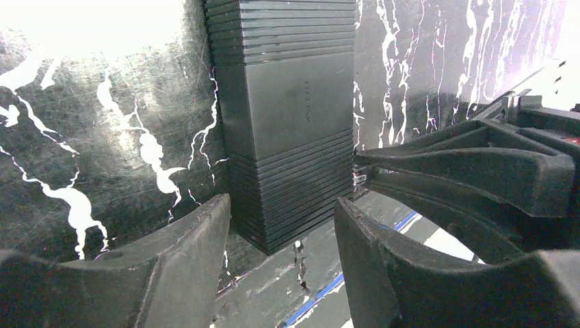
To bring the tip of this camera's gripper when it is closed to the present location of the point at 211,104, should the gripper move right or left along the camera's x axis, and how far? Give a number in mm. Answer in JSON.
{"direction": "left", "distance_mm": 31}

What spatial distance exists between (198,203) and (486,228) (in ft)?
0.435

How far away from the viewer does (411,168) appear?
0.553 feet

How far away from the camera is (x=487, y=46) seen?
31.8 cm

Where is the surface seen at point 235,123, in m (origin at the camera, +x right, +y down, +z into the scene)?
(-0.021, -0.019, 0.129)

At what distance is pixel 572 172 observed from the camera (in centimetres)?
9.8

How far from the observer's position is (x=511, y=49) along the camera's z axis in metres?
0.370

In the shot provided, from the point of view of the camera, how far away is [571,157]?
3.93 inches

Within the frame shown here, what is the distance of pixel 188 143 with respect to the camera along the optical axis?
5.17 inches

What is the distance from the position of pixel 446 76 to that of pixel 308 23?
0.208 m

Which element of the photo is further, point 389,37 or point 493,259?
point 389,37

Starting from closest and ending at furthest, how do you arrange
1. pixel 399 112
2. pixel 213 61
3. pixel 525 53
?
pixel 213 61 < pixel 399 112 < pixel 525 53

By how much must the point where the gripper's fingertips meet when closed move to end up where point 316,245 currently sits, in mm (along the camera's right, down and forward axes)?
(26, 40, 68)

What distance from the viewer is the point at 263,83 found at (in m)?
0.119

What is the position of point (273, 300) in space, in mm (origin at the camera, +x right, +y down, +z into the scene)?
(-8, 92, 203)

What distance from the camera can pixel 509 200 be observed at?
0.115m

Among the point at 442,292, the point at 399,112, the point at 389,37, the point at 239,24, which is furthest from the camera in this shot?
the point at 399,112

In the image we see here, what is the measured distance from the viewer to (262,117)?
0.404ft

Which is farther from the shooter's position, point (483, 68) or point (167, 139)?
point (483, 68)

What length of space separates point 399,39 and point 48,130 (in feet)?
0.701

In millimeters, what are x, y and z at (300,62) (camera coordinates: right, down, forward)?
(7, -45, 126)

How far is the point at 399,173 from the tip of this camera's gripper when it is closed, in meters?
0.081

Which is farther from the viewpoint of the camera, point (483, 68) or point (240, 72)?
point (483, 68)

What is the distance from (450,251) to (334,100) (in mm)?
373

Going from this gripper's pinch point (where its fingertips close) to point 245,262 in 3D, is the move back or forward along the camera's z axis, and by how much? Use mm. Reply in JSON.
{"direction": "forward", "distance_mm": 24}

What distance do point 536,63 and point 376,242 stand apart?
560mm

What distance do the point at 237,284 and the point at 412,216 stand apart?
20.8 cm
